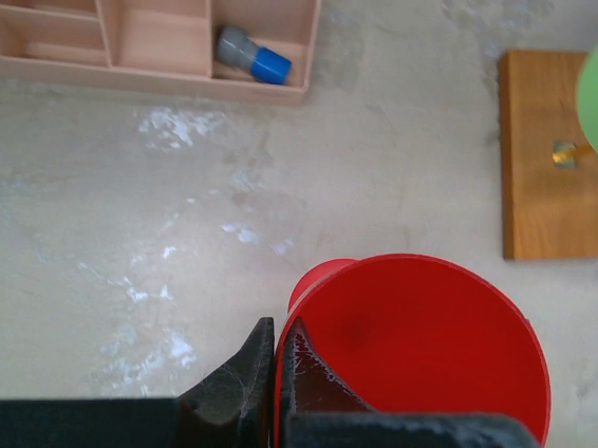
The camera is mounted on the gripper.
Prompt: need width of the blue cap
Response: I'd put it at 3.0 cm.

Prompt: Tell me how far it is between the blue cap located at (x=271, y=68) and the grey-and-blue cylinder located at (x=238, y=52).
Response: I'd say 3.1 cm.

